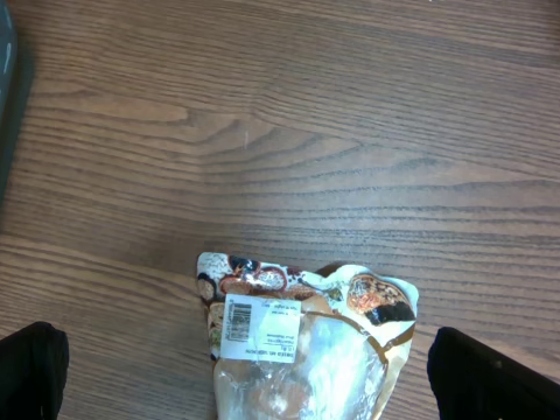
Question: Along the tool's pointing axis, how far past the tip is the white label?
Answer: About 12cm

Question: Along the tool's pointing axis, how far past the tip is the packet?
Answer: About 12cm

Question: left/right distance from the fingertips to the packet
Answer: 4cm to the right

Question: need to line the fingers up with the white label, which way, left or right?
Answer: Right

